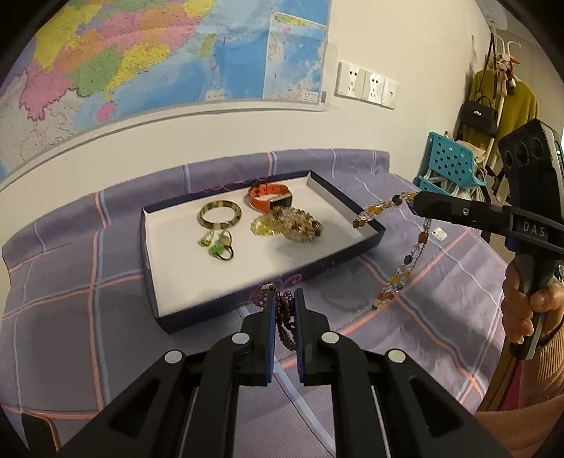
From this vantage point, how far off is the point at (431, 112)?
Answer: 59.8 cm.
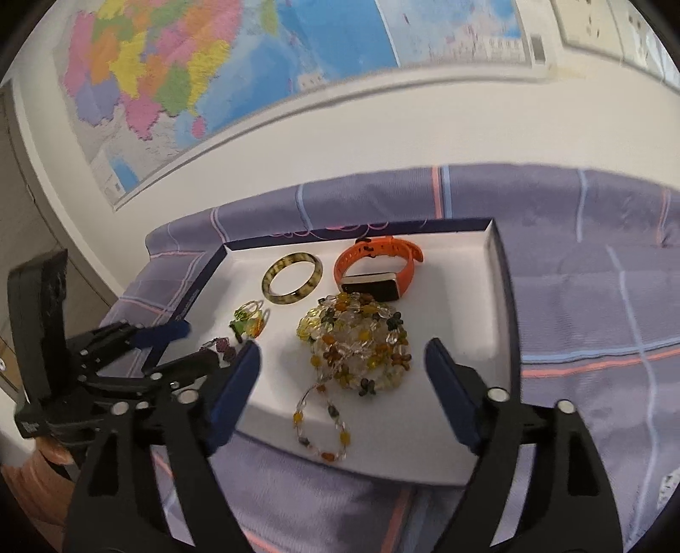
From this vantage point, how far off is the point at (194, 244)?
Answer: 43.8 cm.
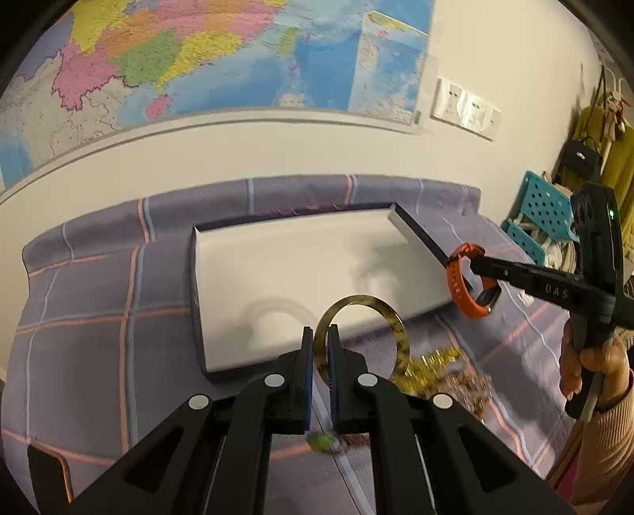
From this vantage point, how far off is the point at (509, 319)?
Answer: 26.3 cm.
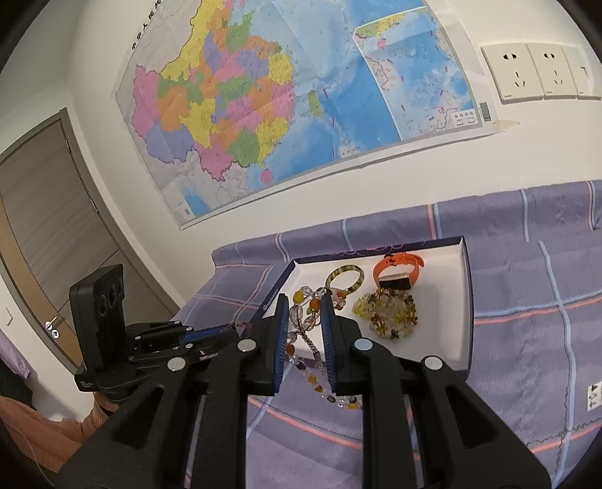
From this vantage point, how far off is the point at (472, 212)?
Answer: 28.9 cm.
